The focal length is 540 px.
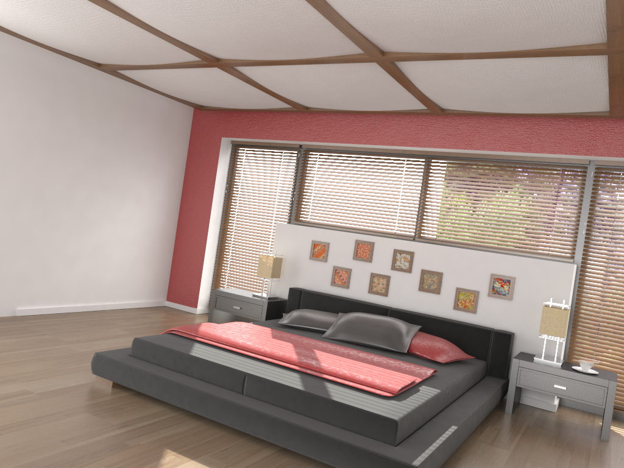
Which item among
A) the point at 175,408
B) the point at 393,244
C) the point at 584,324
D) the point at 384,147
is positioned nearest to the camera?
the point at 175,408

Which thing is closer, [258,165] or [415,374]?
[415,374]

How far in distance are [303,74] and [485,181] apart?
79.5 inches

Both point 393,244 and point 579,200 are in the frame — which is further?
point 393,244

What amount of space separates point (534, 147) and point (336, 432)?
125 inches

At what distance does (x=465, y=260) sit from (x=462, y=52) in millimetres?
2064

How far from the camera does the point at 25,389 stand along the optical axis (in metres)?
3.17

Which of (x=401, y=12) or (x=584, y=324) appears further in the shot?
(x=584, y=324)

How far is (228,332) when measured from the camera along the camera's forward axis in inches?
152

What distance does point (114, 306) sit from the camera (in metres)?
5.92

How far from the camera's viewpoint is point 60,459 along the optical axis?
240 centimetres

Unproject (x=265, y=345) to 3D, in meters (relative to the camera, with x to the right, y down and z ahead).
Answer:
(-0.31, 0.74, 3.61)

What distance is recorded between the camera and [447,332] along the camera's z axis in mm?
4631

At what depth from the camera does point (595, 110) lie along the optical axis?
4135mm

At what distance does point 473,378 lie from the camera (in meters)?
4.03

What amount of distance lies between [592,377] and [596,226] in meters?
1.34

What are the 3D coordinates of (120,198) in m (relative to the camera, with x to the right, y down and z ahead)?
(-2.06, -0.38, 5.83)

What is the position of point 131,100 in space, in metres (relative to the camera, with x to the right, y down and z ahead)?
(-1.93, -1.43, 5.78)

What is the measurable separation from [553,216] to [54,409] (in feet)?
13.5

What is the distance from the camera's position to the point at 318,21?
3.10 metres

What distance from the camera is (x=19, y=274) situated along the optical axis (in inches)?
195

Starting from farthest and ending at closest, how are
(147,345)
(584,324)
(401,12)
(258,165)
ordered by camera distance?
(258,165) → (584,324) → (147,345) → (401,12)

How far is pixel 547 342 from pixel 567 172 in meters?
1.49
